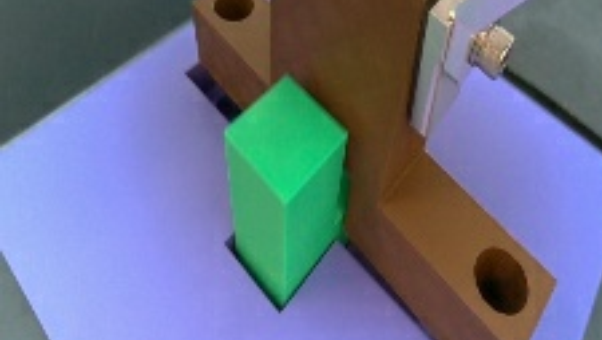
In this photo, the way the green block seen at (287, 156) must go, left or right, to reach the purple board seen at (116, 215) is left.
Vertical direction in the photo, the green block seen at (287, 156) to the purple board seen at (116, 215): down.
